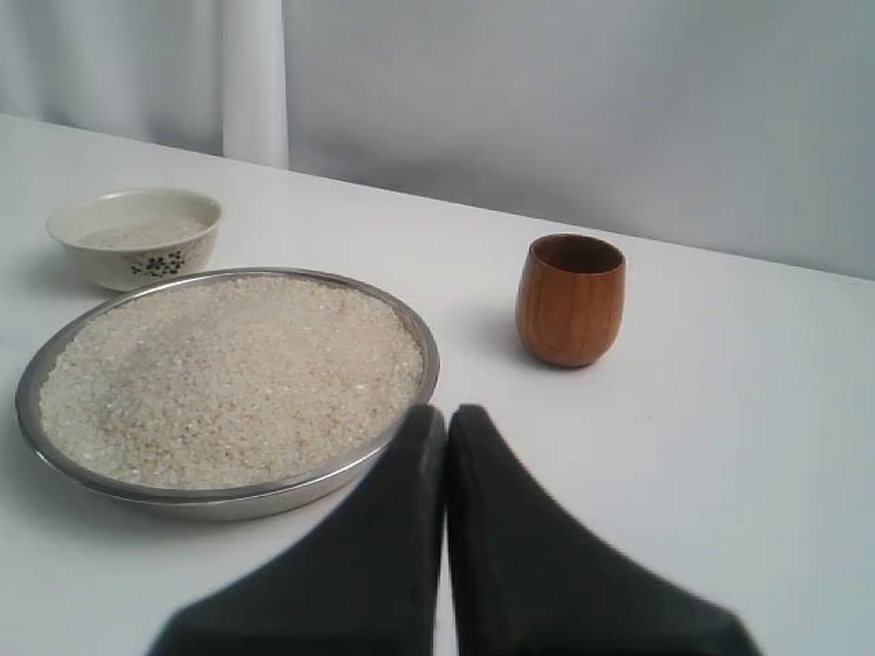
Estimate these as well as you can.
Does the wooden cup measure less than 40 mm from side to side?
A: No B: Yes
A
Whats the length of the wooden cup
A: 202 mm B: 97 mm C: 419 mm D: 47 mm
B
